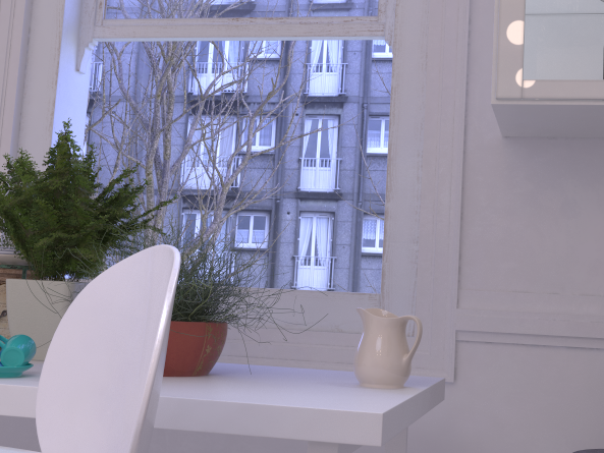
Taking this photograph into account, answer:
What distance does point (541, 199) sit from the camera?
231 centimetres

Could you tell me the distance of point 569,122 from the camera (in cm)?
212

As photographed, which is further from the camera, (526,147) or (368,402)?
(526,147)

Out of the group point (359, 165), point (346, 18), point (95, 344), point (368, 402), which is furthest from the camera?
point (359, 165)

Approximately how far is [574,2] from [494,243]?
68cm

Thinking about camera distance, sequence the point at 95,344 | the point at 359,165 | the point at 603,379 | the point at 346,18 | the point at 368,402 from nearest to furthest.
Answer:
the point at 95,344
the point at 368,402
the point at 603,379
the point at 346,18
the point at 359,165

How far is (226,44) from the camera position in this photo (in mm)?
6252

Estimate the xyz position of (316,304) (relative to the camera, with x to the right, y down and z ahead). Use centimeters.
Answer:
(4, 21, 249)

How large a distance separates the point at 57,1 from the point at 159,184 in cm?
177

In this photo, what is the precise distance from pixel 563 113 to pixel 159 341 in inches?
52.6

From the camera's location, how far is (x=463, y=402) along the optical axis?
7.60 feet

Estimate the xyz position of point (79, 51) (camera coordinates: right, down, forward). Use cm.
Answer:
(-69, -55, 287)

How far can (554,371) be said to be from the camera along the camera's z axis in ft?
7.41

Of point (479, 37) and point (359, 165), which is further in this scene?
point (359, 165)

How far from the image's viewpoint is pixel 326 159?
19.6 ft

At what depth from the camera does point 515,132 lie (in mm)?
2285

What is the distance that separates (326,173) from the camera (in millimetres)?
5968

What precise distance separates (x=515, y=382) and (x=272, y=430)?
1063mm

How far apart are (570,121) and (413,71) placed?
20.8 inches

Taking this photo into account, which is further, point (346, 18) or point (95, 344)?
point (346, 18)

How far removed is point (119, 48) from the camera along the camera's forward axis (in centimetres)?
648

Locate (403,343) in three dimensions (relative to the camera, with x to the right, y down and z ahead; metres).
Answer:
(0.20, 0.23, 1.76)

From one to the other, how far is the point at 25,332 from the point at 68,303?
116 mm
